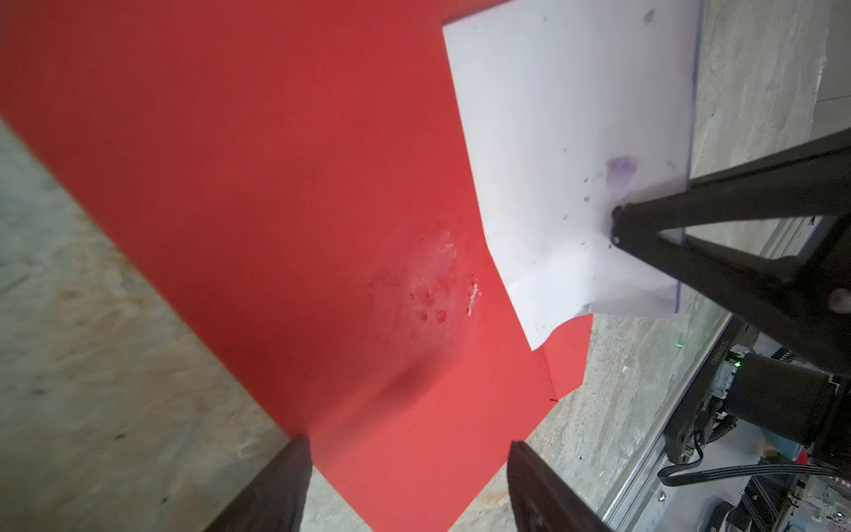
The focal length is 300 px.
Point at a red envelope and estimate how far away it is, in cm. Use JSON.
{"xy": [249, 134], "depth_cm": 7.2}
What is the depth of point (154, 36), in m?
0.061
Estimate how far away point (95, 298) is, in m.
0.065
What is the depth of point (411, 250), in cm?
10.0
